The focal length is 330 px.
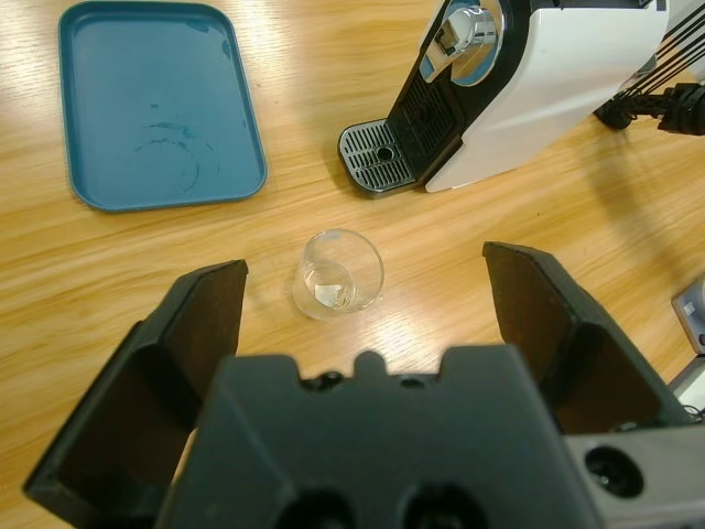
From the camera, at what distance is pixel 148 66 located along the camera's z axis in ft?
1.099

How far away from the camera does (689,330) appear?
0.504 meters

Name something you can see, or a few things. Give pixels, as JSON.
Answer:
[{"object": "glass", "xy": [338, 273]}]

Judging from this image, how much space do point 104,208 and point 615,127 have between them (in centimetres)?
75.6

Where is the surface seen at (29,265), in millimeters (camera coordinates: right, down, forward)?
(-278, -17, 268)

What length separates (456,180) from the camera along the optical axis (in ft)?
1.310

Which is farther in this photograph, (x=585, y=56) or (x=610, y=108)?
(x=610, y=108)

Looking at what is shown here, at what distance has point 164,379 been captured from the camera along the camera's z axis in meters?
0.078

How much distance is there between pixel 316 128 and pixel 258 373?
0.385 m

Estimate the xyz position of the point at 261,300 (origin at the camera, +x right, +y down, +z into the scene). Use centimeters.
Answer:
(-9.7, 1.4, 32.3)

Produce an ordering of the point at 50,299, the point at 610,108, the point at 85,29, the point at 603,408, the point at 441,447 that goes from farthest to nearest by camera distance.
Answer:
the point at 610,108, the point at 85,29, the point at 50,299, the point at 603,408, the point at 441,447

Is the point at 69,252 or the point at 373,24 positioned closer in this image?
the point at 69,252

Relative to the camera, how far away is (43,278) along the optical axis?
270mm

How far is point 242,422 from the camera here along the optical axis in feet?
0.160

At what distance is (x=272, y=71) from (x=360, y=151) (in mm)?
146

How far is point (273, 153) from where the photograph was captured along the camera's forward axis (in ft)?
1.182

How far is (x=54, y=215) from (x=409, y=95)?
1.148ft

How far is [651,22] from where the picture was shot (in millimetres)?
260
